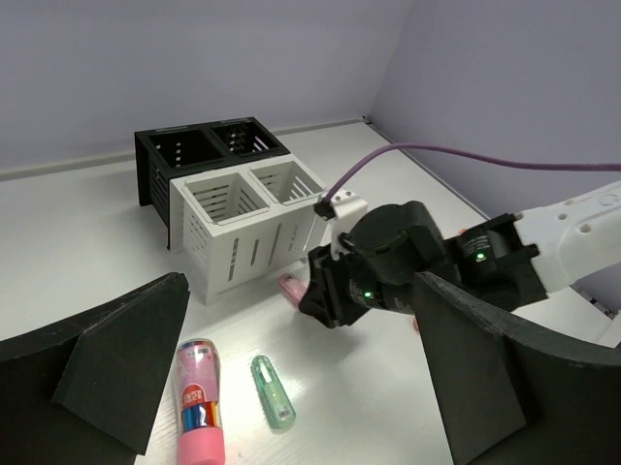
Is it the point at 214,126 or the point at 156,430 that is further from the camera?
the point at 214,126

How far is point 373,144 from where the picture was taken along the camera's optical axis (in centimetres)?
92.6

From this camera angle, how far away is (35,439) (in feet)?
0.235

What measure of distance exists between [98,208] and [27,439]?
566 millimetres

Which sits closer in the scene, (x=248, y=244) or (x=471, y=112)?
(x=248, y=244)

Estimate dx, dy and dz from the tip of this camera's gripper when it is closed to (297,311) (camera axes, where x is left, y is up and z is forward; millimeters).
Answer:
(16, -85, 373)

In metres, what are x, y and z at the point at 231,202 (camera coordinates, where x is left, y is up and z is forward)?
(0.112, 0.048, 0.519)

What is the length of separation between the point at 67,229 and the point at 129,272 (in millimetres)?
116

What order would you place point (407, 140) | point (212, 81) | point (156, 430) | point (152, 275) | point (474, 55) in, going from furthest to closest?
point (407, 140)
point (474, 55)
point (212, 81)
point (152, 275)
point (156, 430)

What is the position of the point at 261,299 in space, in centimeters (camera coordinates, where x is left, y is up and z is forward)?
(7.1, -8.5, 52.3)

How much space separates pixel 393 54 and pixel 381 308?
2.544ft

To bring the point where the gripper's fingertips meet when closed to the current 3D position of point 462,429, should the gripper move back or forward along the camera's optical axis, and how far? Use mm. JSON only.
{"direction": "back", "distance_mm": 47}

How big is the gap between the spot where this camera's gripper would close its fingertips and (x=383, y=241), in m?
0.188

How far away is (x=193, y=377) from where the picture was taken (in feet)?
1.258

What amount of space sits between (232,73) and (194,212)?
40.5cm

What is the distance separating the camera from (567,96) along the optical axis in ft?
2.265

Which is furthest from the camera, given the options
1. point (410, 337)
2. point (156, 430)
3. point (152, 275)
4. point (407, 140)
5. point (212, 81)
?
point (407, 140)

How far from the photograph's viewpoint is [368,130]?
3.188 ft

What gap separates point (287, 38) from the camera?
736 mm

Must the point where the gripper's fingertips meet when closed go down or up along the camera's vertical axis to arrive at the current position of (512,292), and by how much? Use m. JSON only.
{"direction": "down", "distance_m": 0.031}

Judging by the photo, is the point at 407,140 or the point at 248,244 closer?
the point at 248,244

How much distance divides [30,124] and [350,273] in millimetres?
535

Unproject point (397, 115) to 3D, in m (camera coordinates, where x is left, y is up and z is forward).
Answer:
(-0.220, 0.320, 0.989)

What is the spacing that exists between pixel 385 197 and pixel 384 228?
18.05 inches

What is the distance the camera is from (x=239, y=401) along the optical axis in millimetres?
419

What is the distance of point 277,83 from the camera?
2.610 ft

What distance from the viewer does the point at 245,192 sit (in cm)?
49.6
